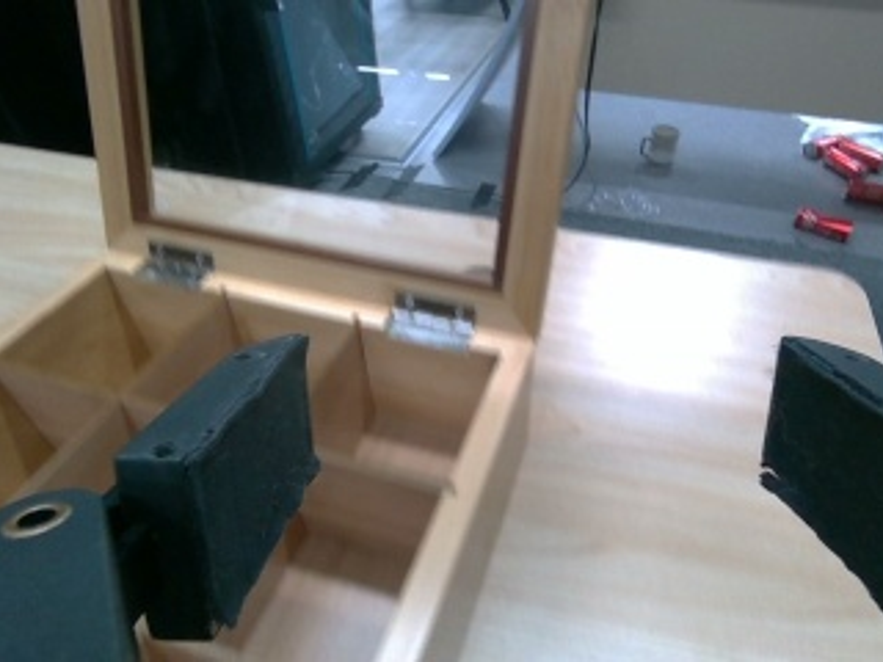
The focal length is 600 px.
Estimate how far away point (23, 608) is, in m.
0.05
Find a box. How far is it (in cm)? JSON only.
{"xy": [205, 285], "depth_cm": 28.9}
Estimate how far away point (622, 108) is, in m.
2.22
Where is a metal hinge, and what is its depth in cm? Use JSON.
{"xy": [431, 324], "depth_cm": 27.0}
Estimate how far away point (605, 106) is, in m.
2.23
